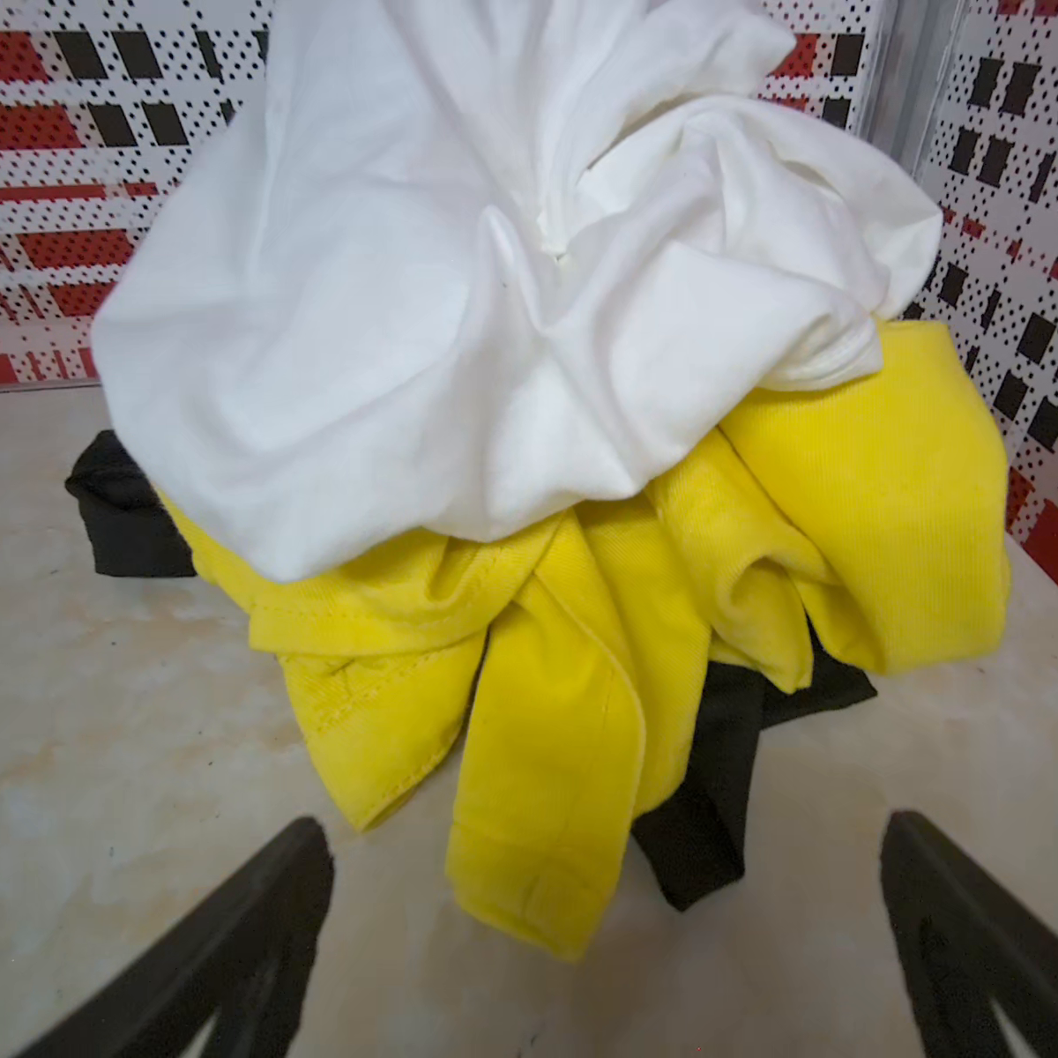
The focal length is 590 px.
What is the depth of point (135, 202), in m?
0.399
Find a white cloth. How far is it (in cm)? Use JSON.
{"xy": [499, 244], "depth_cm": 15.2}
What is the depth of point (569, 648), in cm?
19.3
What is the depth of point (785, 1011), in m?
0.157
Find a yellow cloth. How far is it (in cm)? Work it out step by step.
Position in the image: (828, 512)
Edges: (309, 751), (1006, 568)
Span in pixels = sqrt((1006 - 309)^2 + (751 - 568)^2) = 721 px
Actual span: about 21.7 cm
Distance from the camera = focal length * actual span / span in pixels = 590 * 21.7 / 721 = 17.8 cm
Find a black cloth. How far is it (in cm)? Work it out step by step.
Position in the image: (140, 545)
Edges: (80, 455), (152, 576)
Span in pixels = sqrt((152 - 80)^2 + (576 - 455)^2) = 141 px
Actual span: about 6.3 cm
Distance from the camera = focal length * actual span / span in pixels = 590 * 6.3 / 141 = 26.4 cm
